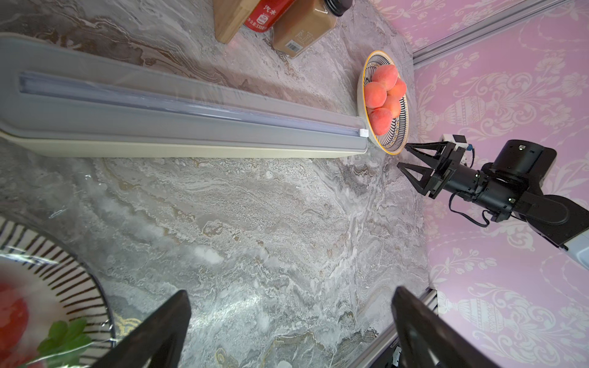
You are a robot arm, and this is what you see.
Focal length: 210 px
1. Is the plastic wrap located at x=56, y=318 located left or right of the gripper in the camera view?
left
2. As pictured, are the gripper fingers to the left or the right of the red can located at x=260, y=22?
right
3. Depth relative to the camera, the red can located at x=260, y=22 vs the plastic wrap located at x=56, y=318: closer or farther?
farther
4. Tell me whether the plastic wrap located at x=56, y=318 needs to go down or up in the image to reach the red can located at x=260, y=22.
up
